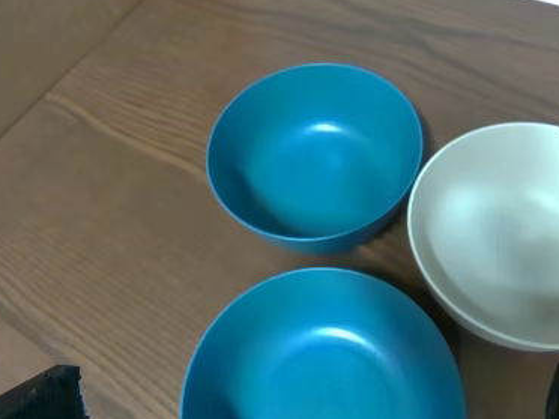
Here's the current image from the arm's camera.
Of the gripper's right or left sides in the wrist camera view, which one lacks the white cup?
Left.

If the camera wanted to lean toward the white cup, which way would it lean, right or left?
Right.

